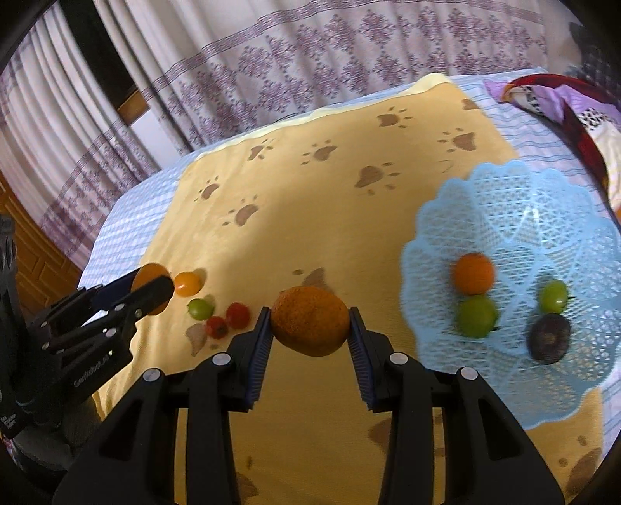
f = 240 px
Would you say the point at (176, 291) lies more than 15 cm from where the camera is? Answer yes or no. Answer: yes
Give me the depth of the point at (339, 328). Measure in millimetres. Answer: Somewhere near 101 mm.
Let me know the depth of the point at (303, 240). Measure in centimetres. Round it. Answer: About 28 cm.
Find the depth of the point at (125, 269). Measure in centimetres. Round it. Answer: Somewhere near 43 cm.
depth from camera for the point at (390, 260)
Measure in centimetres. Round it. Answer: The point at (390, 260) sits about 22 cm away.
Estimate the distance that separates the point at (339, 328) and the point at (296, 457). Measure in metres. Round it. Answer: approx 0.14 m
